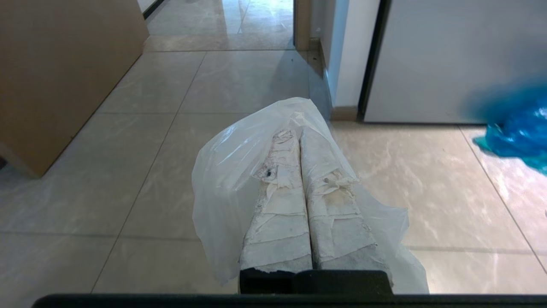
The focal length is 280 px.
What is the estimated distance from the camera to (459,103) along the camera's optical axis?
3.475 feet

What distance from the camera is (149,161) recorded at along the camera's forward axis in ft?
3.547

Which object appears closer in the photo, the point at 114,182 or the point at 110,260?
the point at 110,260

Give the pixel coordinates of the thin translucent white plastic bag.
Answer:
(230,171)

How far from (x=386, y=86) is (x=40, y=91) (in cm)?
129.8

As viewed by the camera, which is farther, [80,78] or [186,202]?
[80,78]

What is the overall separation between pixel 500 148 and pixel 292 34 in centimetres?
132.7

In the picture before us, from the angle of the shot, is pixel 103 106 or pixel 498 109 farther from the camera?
pixel 103 106

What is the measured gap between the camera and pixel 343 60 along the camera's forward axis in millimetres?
1011

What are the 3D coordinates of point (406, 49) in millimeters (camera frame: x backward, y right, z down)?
(-922, 448, -358)

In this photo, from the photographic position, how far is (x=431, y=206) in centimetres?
89.1

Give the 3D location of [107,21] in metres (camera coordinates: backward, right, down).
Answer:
(-1.396, -0.847, -0.686)

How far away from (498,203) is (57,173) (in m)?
1.578

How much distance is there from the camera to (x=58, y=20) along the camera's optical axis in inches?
43.59

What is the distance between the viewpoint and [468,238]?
814mm

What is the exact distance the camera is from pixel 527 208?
875mm

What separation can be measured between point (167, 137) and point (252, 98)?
0.435 metres

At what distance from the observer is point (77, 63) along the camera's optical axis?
47.43 inches
